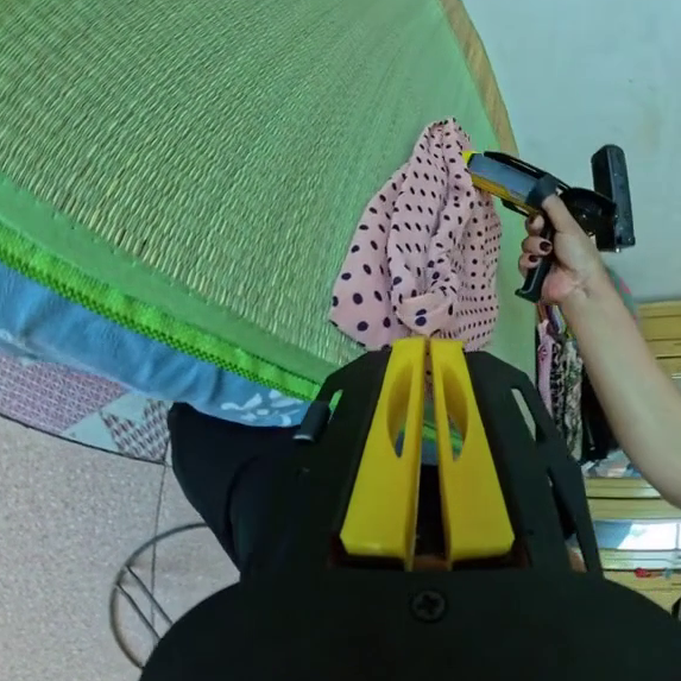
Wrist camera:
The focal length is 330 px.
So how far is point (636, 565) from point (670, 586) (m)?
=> 0.27
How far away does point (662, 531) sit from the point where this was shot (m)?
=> 1.11
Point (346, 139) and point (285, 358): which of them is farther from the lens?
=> point (346, 139)
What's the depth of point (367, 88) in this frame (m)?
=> 0.34
